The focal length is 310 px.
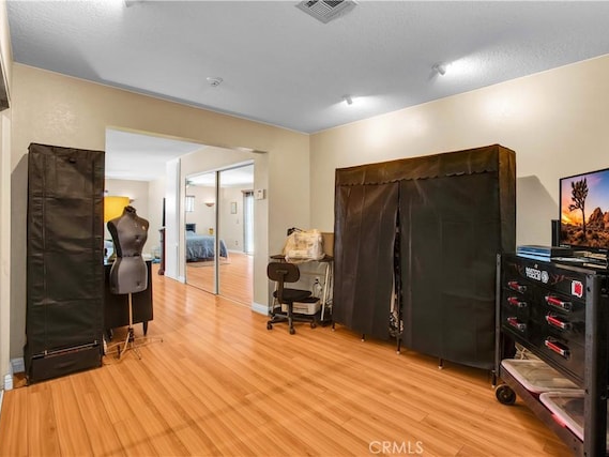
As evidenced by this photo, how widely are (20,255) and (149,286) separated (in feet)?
4.03

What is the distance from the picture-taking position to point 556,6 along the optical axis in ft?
6.01

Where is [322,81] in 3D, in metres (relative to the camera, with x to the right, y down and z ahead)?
(0.18, -1.39, 2.97)

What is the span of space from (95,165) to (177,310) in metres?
2.53

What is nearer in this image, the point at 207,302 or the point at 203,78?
the point at 203,78

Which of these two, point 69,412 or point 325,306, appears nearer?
point 69,412

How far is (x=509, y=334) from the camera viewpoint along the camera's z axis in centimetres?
217

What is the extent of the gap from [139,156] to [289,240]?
175 inches

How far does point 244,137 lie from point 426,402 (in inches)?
138

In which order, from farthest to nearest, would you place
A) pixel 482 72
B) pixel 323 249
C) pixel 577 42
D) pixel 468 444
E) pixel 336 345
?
1. pixel 323 249
2. pixel 336 345
3. pixel 482 72
4. pixel 577 42
5. pixel 468 444

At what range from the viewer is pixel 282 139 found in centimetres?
452

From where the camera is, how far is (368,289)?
10.8 feet

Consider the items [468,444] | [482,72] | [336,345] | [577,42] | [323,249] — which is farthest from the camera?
[323,249]

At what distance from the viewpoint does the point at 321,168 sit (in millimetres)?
4629

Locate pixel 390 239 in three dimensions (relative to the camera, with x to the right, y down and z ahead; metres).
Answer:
(0.87, 0.11, 3.14)

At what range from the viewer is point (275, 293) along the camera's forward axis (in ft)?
13.1

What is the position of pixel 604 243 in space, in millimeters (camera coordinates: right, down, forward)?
(1902, 95, 1908)

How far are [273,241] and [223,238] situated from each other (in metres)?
6.85

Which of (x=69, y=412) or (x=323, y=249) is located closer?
(x=69, y=412)

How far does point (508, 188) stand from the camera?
8.26 feet

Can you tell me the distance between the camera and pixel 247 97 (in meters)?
3.39

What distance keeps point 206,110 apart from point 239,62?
1300mm

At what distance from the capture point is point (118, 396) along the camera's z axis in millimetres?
2384
